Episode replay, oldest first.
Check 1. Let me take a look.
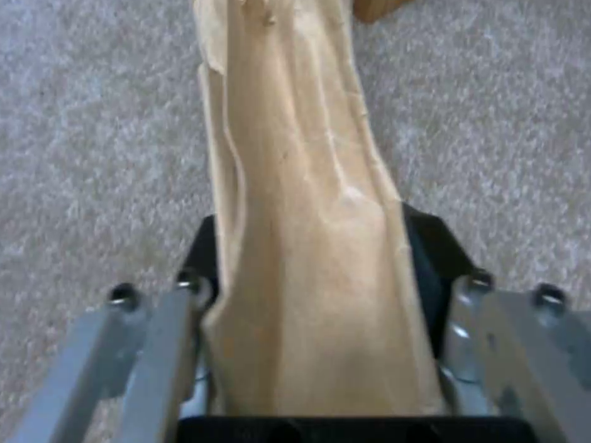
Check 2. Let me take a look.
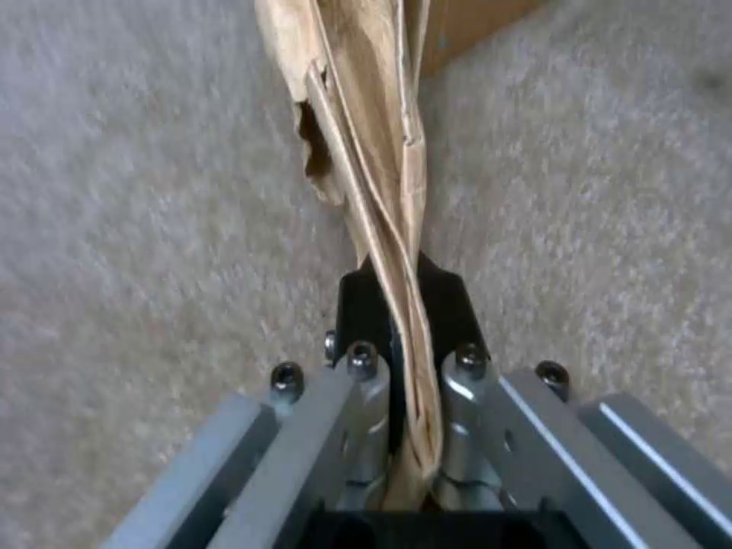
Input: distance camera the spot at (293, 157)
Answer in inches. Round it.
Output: 7 in from the camera.
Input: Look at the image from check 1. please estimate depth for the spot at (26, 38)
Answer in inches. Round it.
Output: The depth is 6 in.
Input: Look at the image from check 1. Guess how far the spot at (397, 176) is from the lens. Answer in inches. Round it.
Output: Around 6 in.
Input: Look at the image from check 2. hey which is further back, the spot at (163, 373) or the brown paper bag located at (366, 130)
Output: the spot at (163, 373)
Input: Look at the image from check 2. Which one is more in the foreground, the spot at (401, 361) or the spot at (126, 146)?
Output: Should be the spot at (401, 361).
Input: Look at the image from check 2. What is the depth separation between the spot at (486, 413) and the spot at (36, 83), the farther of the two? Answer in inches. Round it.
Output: The gap is 4 in.
